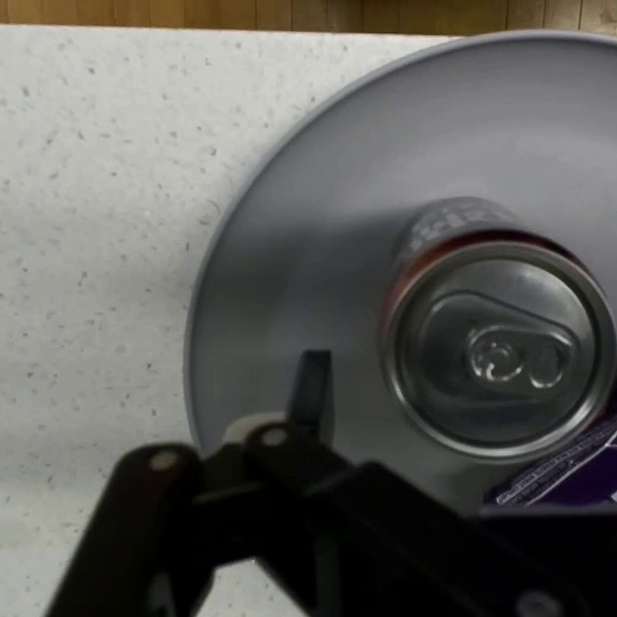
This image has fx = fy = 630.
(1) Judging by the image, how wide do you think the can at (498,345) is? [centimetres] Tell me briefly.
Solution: 5.6 cm, roughly.
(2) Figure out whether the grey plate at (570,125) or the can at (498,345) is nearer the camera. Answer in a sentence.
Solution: The closer one is the can.
